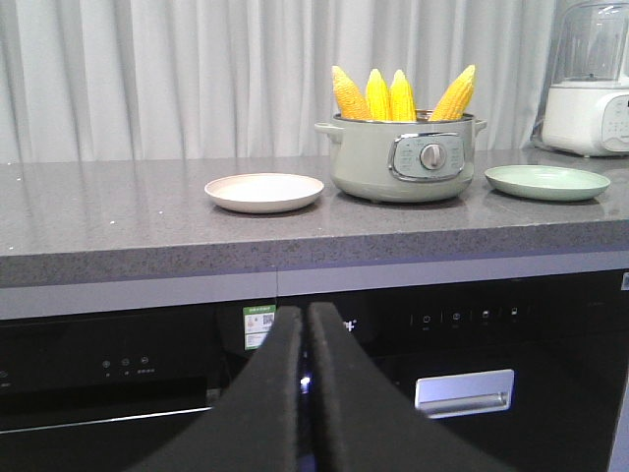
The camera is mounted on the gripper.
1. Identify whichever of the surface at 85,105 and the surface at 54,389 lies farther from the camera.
It's the surface at 85,105.
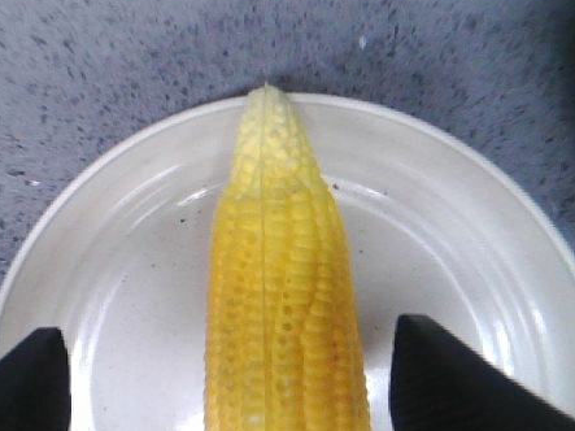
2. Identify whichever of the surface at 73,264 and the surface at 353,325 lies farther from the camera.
It's the surface at 73,264.
